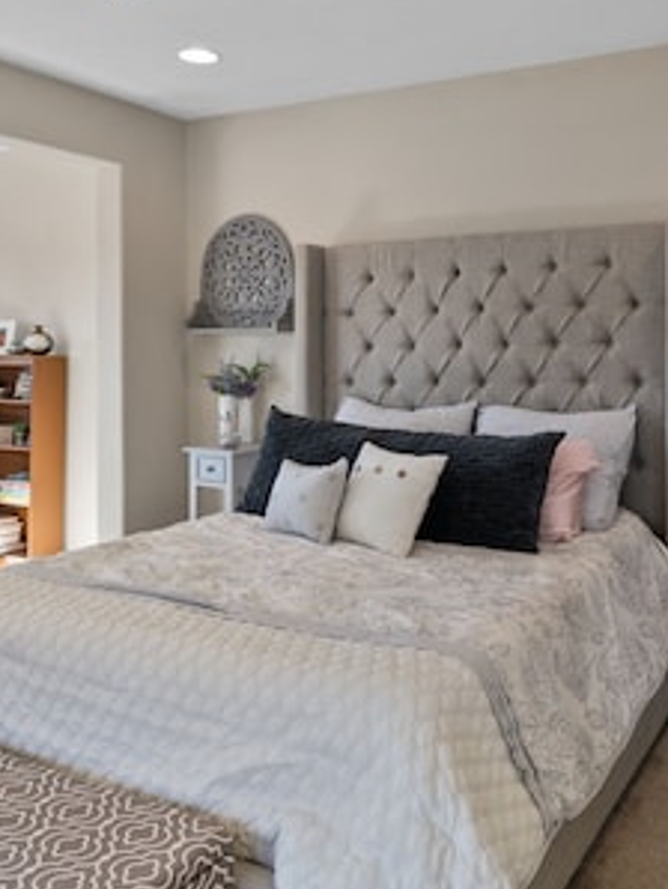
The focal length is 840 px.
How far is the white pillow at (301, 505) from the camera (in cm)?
275.4
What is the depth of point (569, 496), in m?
2.814
